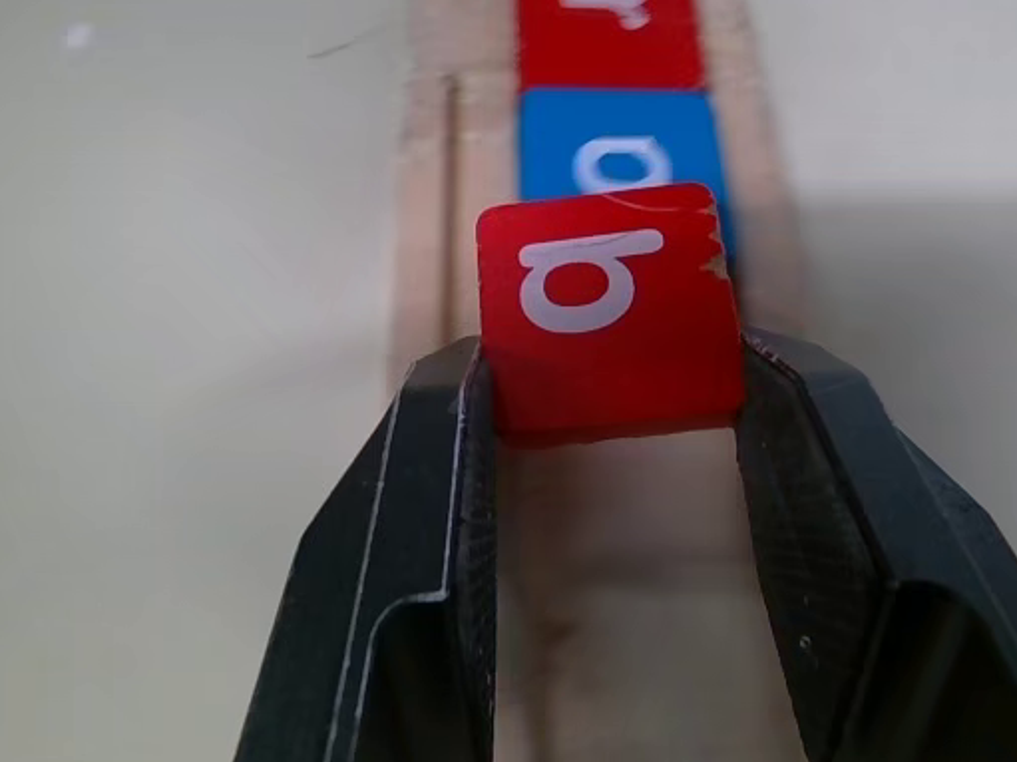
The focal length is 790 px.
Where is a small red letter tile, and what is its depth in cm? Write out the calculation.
Pixel: (606, 287)
Edge pixels: (482, 330), (733, 300)
Size in the image = √((733 - 482)² + (330 - 300)²) = 253 px
True size ≈ 3.1 cm
Depth = focal length × true size / size in the image = 790 × 3.1 / 253 = 9.7 cm
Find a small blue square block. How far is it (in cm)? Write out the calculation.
Pixel: (588, 142)
Edge pixels: (521, 169), (724, 173)
Size in the image = √((724 - 521)² + (173 - 169)²) = 203 px
True size ≈ 3.2 cm
Depth = focal length × true size / size in the image = 790 × 3.2 / 203 = 12.5 cm
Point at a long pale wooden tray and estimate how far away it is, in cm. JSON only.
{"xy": [639, 681], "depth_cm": 9.2}
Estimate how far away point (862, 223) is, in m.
0.13
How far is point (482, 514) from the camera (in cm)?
7.4
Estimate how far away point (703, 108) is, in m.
0.13
